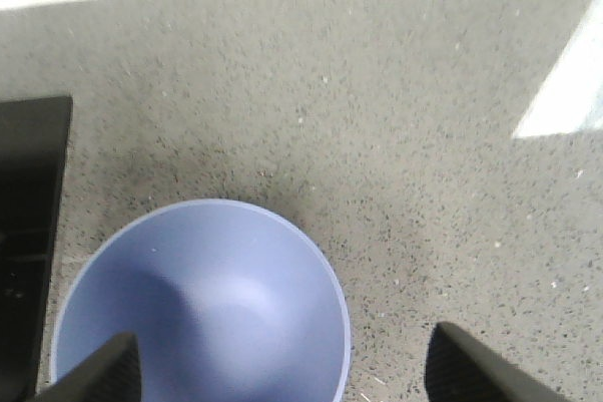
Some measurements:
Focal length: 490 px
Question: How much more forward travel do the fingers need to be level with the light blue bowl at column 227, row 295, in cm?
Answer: 17.9

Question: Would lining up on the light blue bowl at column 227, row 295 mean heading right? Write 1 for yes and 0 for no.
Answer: 0

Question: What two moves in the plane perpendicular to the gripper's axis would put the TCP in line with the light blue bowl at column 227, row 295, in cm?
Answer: left 3.5 / down 7.7

